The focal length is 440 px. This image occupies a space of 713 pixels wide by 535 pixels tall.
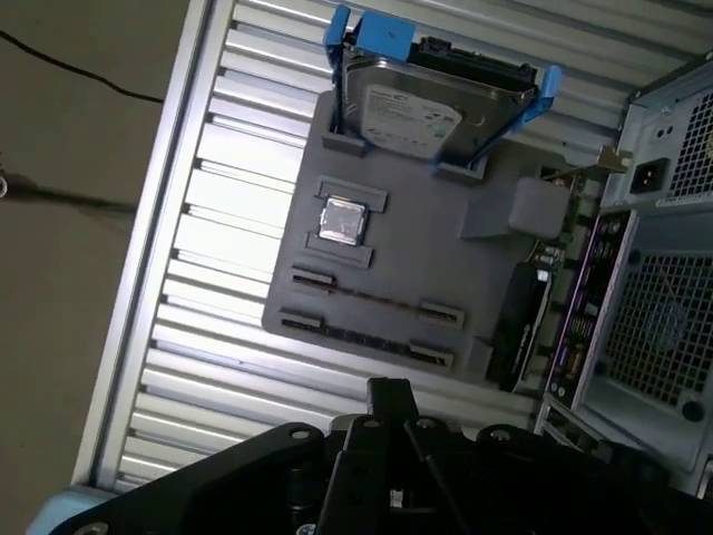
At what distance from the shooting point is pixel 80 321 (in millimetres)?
1139

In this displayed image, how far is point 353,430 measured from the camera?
11.1cm

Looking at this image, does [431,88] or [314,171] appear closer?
[431,88]

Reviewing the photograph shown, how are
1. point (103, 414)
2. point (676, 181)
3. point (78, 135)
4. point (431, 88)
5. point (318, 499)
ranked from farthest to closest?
point (78, 135), point (103, 414), point (676, 181), point (431, 88), point (318, 499)

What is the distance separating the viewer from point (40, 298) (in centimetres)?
113.9

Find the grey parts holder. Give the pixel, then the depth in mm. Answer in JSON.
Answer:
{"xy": [412, 241], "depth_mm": 367}

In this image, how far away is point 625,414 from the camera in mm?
276

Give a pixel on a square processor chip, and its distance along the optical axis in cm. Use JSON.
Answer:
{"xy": [341, 220], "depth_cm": 35.4}

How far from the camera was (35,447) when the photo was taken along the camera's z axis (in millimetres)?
1156

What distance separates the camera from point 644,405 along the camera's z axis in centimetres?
26.3

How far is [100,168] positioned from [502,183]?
1114 mm

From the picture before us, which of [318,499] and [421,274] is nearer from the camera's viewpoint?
[318,499]

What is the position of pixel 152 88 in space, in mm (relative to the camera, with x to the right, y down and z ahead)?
(-531, -477, 1129)

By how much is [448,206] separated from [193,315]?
9.23 inches

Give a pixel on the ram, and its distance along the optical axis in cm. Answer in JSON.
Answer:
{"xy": [373, 298], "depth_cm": 36.7}

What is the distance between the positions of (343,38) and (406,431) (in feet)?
0.61

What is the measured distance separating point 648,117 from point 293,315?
1.085 feet

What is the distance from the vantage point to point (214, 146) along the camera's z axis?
14.47 inches

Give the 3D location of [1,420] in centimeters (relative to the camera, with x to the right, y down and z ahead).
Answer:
(-94.8, 39.4, 116.1)

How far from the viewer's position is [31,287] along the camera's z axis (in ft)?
3.73
